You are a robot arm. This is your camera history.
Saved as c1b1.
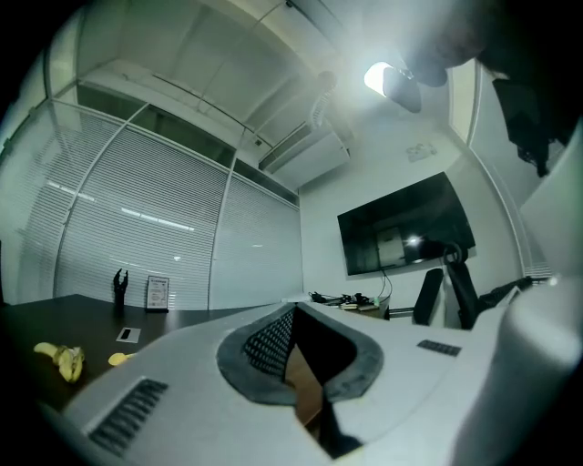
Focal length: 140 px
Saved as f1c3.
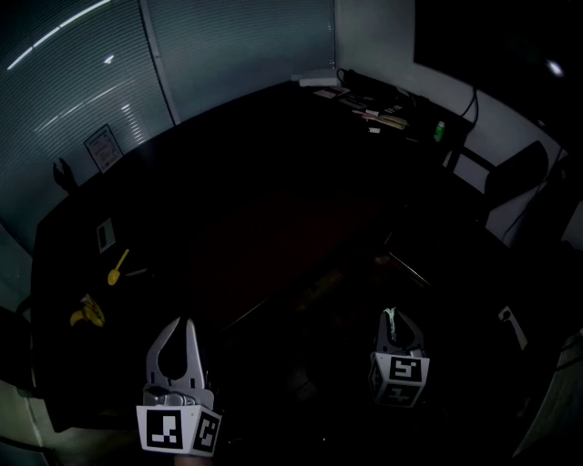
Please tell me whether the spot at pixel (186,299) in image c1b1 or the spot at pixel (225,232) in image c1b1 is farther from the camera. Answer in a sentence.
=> I'd go with the spot at pixel (225,232) in image c1b1.
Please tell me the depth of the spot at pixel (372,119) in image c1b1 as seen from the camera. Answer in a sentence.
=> It's about 1.64 meters away.
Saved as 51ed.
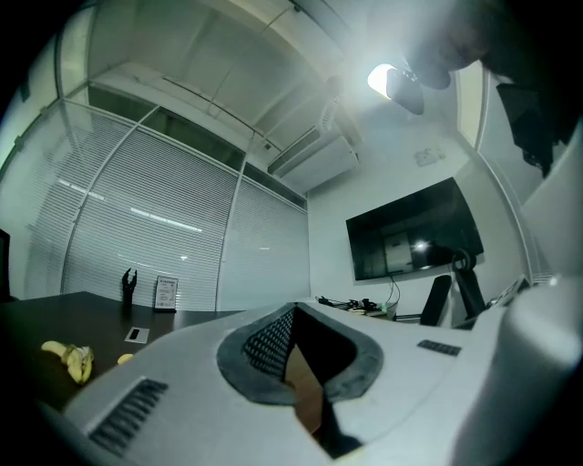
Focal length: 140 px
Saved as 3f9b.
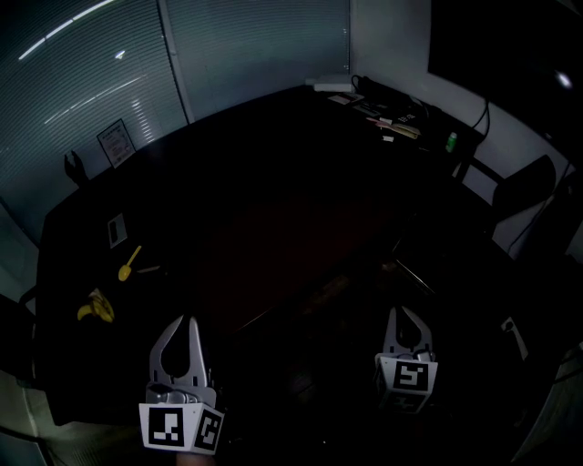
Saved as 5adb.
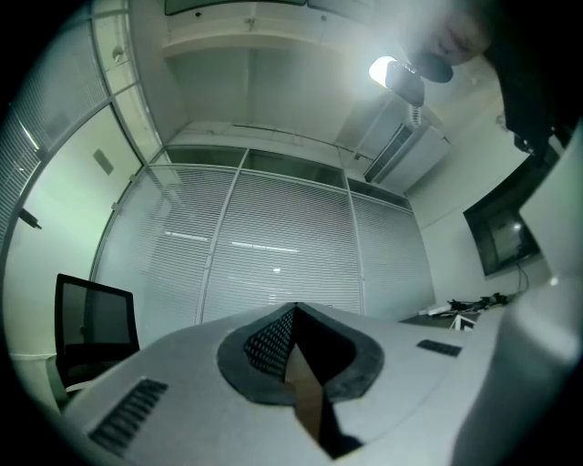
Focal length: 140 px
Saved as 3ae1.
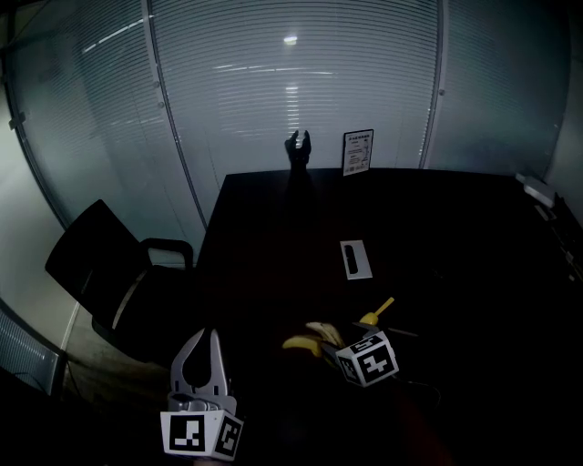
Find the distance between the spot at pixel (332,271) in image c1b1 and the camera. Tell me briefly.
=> 1.68 meters.
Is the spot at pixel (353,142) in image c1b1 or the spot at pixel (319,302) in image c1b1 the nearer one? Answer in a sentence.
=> The spot at pixel (319,302) in image c1b1 is closest.
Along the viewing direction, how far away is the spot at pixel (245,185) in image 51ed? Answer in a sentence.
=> I'd say 1.55 meters.
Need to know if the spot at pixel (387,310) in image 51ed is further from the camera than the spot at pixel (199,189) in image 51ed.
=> No.
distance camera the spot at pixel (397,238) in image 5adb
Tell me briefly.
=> Depth: 1.46 meters.
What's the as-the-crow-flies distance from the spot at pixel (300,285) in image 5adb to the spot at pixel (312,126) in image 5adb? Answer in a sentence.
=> That's roughly 2.20 meters.
